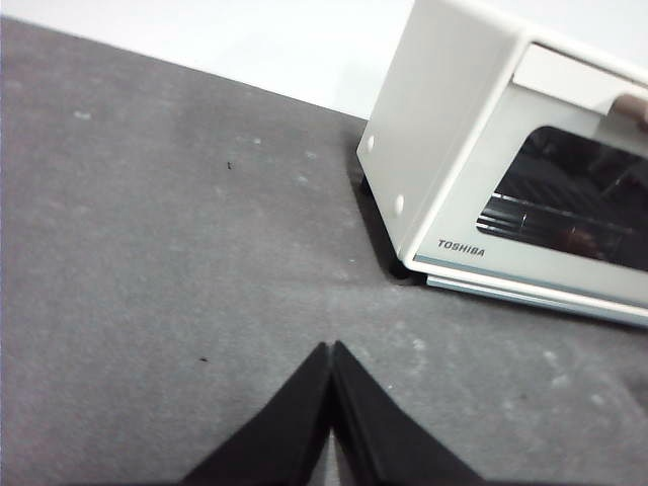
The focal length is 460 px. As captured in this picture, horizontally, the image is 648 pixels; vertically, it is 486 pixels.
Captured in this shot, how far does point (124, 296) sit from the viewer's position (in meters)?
0.276

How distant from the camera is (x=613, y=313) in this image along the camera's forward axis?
41.8 cm

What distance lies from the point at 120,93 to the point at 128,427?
0.406m

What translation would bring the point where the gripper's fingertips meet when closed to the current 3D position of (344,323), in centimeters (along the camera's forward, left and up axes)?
(19.8, -0.8, -2.6)

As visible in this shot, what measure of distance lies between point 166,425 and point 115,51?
0.555m

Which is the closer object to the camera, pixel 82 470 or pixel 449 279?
pixel 82 470

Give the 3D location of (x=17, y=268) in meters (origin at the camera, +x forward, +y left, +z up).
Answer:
(0.266, 0.181, -0.015)

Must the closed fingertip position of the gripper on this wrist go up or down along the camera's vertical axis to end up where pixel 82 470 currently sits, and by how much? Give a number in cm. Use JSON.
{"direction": "down", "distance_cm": 6.5}

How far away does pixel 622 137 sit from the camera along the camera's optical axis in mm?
311

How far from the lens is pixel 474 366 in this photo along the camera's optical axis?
0.332m

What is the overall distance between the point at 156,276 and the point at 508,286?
0.893 feet

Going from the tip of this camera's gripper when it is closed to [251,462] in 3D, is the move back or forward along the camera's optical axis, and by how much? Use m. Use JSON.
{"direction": "back", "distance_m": 0.052}

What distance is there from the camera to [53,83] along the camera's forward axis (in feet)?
1.542

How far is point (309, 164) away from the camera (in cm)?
52.2

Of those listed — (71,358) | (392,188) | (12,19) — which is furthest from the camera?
(12,19)

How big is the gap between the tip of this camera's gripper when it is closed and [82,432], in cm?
14.9

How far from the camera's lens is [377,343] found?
0.315 metres

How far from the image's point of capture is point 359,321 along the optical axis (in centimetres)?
32.9

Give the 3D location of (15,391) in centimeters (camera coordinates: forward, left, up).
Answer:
(21.0, 14.4, -6.7)

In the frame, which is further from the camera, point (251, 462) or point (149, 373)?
point (149, 373)

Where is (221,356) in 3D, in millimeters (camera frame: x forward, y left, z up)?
(263, 63, -65)

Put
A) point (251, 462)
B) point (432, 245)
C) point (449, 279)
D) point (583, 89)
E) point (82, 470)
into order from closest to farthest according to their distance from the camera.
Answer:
point (251, 462) < point (82, 470) < point (583, 89) < point (432, 245) < point (449, 279)

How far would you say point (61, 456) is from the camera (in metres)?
0.194

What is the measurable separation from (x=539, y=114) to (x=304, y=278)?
0.638 ft

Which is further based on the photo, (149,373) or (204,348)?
(204,348)

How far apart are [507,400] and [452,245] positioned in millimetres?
115

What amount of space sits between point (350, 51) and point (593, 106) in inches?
17.41
